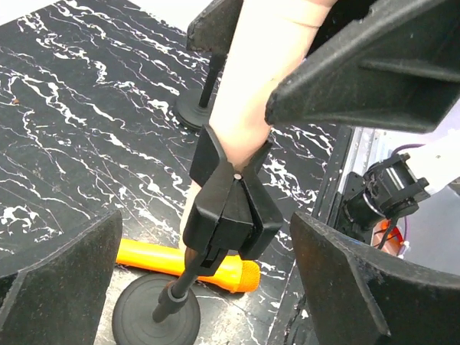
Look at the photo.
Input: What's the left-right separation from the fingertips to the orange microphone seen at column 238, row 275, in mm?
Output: Something like 39 mm right.
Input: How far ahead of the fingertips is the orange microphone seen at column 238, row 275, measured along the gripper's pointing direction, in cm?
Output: That'd be 7.5 cm.
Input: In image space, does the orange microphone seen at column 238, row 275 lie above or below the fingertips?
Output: In the photo, the orange microphone seen at column 238, row 275 is below the fingertips.
